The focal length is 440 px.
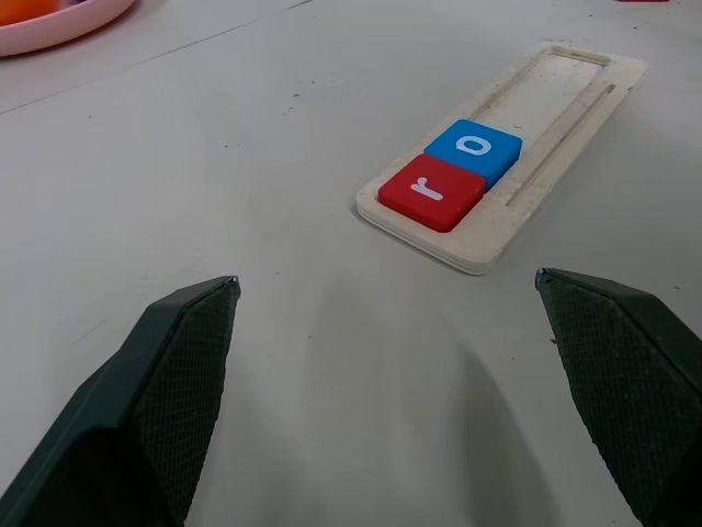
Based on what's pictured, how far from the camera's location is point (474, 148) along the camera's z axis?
0.601ft

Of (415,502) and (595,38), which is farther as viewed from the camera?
(595,38)

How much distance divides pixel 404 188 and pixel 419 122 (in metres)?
0.069

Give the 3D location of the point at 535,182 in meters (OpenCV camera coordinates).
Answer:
(0.076, -0.034, 0.180)

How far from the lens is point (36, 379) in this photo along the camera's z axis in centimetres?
14.3

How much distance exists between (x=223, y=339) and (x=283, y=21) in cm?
31.8

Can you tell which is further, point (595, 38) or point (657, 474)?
point (595, 38)

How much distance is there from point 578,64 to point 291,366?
9.17 inches

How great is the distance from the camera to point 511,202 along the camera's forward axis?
17.4 centimetres

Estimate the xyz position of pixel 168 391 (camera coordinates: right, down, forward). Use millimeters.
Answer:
(-28, 20, 65)

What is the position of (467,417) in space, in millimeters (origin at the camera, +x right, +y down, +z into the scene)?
(32, 43, 120)

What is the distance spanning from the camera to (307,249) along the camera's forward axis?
0.562 feet

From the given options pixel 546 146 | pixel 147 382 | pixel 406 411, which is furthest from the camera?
pixel 546 146

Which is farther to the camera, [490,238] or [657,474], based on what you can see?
[490,238]

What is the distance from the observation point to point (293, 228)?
0.593ft

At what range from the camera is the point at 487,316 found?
0.464 ft

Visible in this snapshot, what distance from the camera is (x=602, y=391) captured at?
77 mm

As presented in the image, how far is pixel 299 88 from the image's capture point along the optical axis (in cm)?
25.9

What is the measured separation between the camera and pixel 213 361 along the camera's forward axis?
0.084 m

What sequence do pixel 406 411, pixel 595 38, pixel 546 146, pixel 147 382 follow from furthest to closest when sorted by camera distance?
pixel 595 38
pixel 546 146
pixel 406 411
pixel 147 382

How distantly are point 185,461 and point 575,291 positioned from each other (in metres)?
0.079

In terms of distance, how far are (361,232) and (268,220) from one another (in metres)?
0.041

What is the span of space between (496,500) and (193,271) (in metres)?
0.129
